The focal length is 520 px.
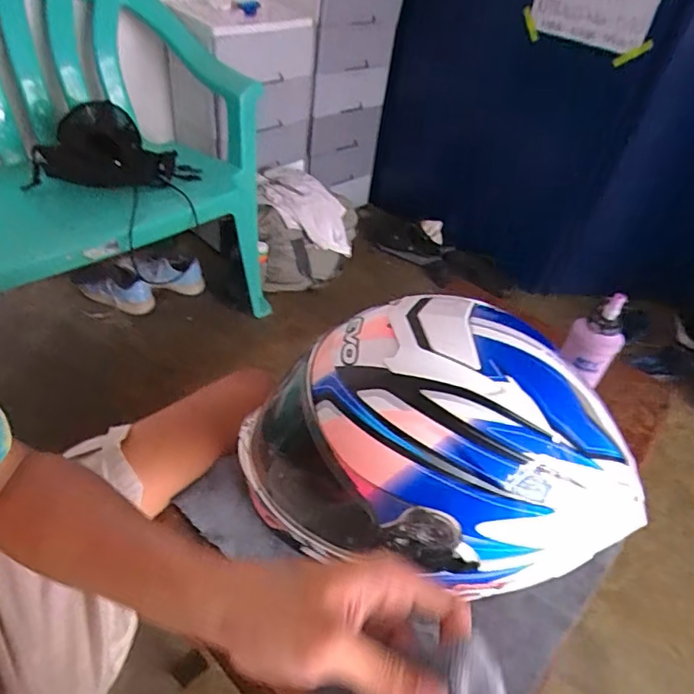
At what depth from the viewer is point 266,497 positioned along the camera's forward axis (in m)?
0.479

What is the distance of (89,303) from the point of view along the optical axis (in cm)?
145.7

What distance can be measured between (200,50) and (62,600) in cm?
120.2

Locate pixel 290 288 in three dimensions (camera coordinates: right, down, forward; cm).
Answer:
(-17.0, -17.7, 158.1)

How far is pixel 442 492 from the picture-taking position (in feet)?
1.249

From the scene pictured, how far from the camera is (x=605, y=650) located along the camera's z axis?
98.5cm

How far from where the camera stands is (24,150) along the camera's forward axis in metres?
1.211

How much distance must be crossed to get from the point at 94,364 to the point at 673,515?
1.461m

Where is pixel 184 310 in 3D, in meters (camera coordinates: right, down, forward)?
(-0.481, -0.107, 1.540)

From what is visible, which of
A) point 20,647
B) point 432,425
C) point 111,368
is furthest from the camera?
point 111,368

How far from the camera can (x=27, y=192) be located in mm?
1113

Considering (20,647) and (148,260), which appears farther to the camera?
(148,260)

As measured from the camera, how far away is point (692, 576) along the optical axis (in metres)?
1.130

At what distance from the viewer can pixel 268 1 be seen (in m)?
1.438

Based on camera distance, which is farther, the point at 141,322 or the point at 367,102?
the point at 367,102

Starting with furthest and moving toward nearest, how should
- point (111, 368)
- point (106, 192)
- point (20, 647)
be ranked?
point (111, 368) → point (106, 192) → point (20, 647)

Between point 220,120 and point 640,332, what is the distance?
140.5cm

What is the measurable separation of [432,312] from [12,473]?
0.345 metres

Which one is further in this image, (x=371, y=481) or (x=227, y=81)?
(x=227, y=81)

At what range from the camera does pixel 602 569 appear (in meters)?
0.569

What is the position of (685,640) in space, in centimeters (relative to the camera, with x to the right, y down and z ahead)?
(66.1, 57.4, 101.7)

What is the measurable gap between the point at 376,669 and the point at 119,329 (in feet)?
4.444

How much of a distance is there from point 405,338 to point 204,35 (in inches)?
44.97
